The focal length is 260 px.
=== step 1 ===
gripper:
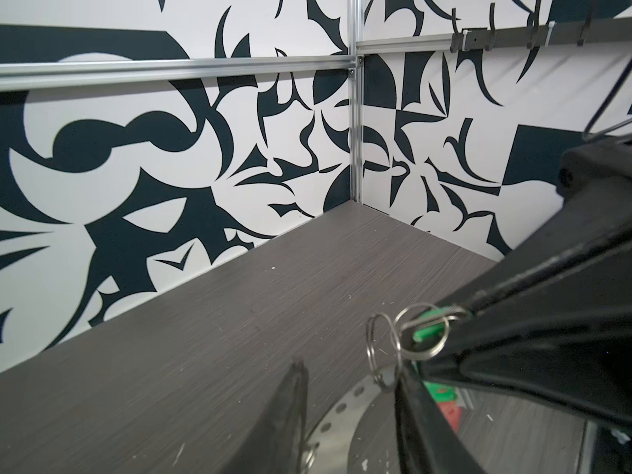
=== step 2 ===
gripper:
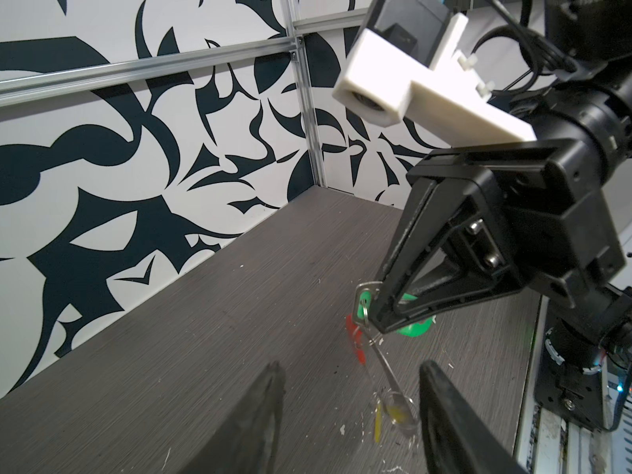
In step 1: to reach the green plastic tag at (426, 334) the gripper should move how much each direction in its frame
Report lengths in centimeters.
right by 2.5, up by 2.2, back by 0.1

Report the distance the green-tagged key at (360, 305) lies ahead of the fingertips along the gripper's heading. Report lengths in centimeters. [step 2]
5.3

